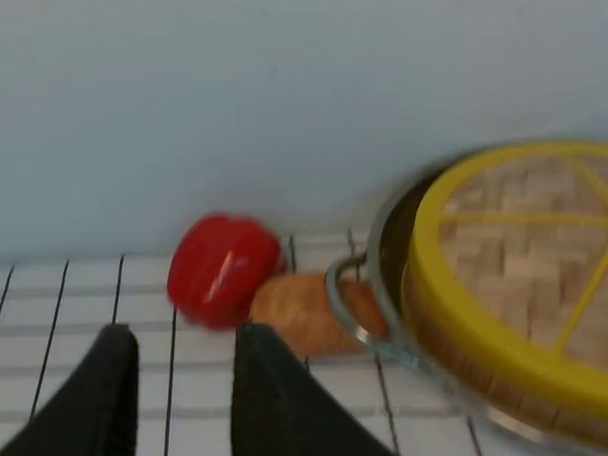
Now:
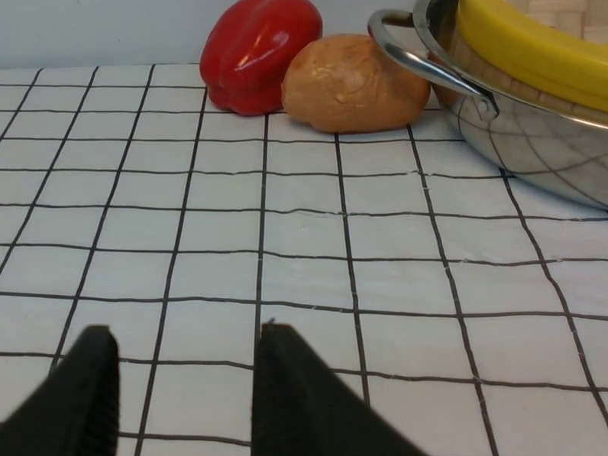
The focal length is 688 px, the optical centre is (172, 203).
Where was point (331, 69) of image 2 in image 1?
[293, 315]
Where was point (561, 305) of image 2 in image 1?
out of view
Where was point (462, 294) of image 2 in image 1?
out of view
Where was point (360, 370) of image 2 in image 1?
out of view
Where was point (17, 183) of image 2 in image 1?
hidden
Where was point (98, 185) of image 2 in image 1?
hidden
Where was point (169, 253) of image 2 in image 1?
out of view
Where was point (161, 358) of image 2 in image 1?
out of view
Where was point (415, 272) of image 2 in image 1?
out of view
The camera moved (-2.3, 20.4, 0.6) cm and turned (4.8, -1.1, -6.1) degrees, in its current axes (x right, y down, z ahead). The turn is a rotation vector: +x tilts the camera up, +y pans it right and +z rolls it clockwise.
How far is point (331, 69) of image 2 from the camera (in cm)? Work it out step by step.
In image 1: (293, 315)
Lens distortion: small
Corrected for the turn = (293, 315) rotated by (-4.8, 1.1, 6.1) degrees = (293, 389)
Parallax in y = 389 - 69 = 320 px
Pixels from centre = 389 - 203 = 186 px
Depth = (focal length × move down - pixels from centre × move ahead) / parallax = (688 × 20.4 - 186 × 0.6) / 320 = (14035.2 - 111.6) / 320 = 13923.6 / 320 = 43.5 cm
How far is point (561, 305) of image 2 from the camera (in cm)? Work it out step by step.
In image 1: out of view, so can't triangulate
Estimated depth ≈ 32.9 cm
